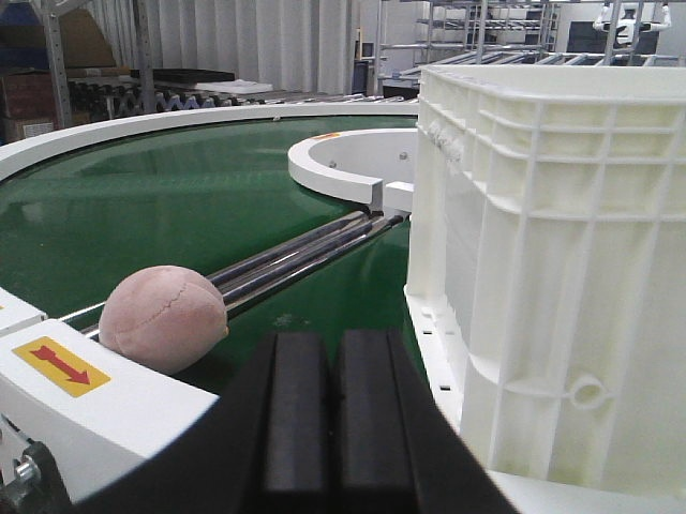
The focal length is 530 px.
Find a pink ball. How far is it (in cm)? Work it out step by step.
Location: (164, 317)
Edges: (113, 290), (217, 342)
Size in the image = sqrt((217 - 113)^2 + (342 - 290)^2) = 116 px
Real size ≈ 8.3 cm
Depth = focal length * real size / size in the image = 530 * 8.3 / 116 = 37.9 cm
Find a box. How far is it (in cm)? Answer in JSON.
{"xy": [557, 269], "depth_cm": 23.5}
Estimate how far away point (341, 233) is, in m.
0.687
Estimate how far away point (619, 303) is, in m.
0.237
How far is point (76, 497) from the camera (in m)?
0.334
